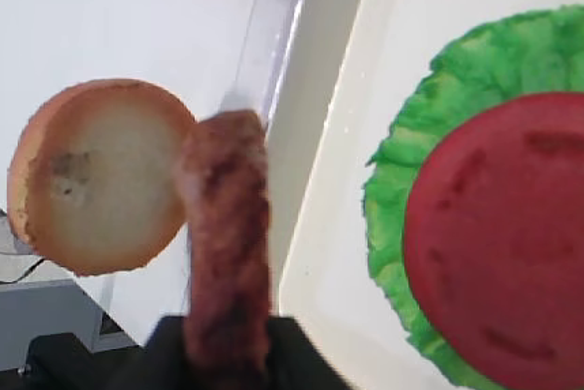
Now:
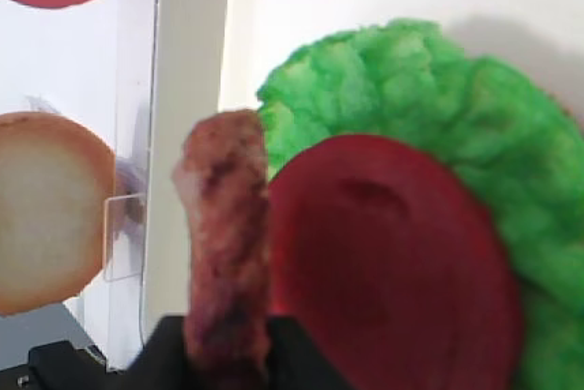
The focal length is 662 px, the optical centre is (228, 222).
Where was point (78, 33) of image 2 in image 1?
[155, 23]
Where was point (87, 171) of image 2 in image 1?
[177, 145]
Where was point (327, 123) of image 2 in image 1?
[504, 90]
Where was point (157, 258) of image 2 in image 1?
hidden
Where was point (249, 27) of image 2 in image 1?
[383, 20]
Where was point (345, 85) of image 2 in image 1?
[528, 57]
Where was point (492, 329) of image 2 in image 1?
out of view
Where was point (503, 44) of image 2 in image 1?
out of view
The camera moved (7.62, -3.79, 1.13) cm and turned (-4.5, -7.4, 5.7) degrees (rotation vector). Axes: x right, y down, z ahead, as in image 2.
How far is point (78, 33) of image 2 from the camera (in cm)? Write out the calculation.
In image 1: (155, 23)
Lens distortion: small
With the camera's turn undone = (155, 23) rotated by (4.5, 7.4, -5.7) degrees = (218, -29)
Parallax in x = 218 - 78 = 140 px
Pixels from centre = 218 - 228 = -10 px
Depth = (focal length × move right - pixels from centre × move ahead) / parallax = (662 × 7.62 - (-10) × 1.13) / 140 = (5044.44 - (-11.3)) / 140 = 5055.74 / 140 = 36.1 cm
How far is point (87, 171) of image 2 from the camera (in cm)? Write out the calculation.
In image 1: (177, 145)
Lens distortion: small
With the camera's turn undone = (177, 145) rotated by (4.5, 7.4, -5.7) degrees = (252, 93)
Parallax in x = 252 - 87 = 165 px
Pixels from centre = 252 - 228 = 24 px
Depth = (focal length × move right - pixels from centre × move ahead) / parallax = (662 × 7.62 - 24 × 1.13) / 165 = (5044.44 - 27.12) / 165 = 5017.32 / 165 = 30.4 cm
